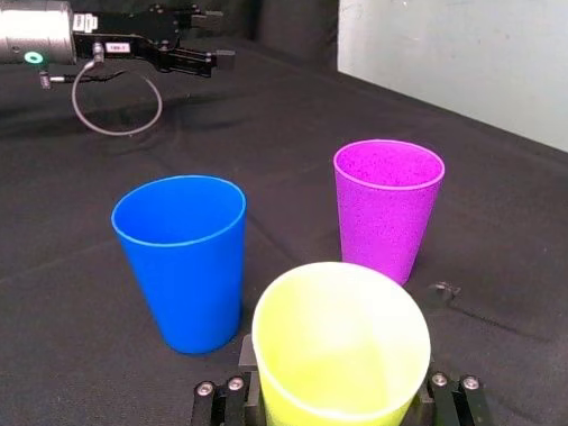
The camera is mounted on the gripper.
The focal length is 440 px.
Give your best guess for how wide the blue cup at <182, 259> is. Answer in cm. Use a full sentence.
The estimated width of the blue cup at <182, 259> is 5.3 cm.
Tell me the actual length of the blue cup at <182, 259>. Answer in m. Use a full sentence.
The longest measurement of the blue cup at <182, 259> is around 0.095 m.
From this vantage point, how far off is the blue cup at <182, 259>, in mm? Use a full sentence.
The distance from the camera to the blue cup at <182, 259> is 191 mm.
